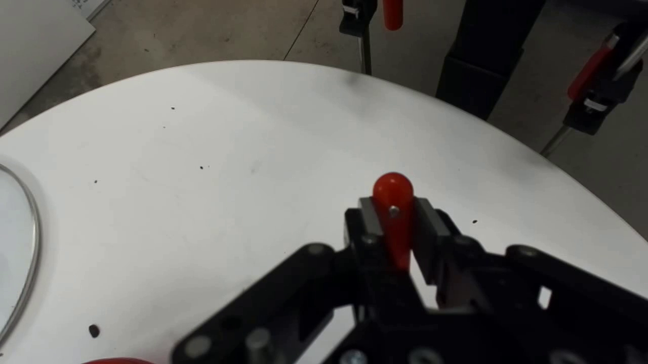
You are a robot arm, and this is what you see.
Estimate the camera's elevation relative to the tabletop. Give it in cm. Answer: 32.3
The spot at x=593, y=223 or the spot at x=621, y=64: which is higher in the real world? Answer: spot at x=621, y=64
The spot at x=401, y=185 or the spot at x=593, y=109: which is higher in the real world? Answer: spot at x=401, y=185
